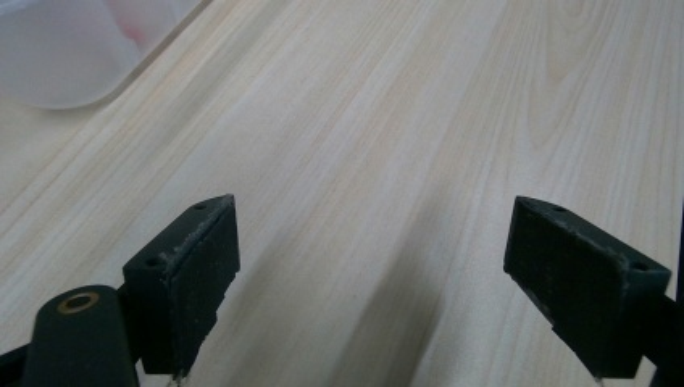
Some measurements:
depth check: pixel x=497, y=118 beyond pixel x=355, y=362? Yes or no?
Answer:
yes
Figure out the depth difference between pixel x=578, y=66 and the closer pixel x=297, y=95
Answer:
Pixel x=578, y=66 sits 1.1 inches further back.
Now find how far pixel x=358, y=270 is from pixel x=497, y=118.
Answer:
It comes to 3.7 inches.
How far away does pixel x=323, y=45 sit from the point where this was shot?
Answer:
Its depth is about 6.3 inches.
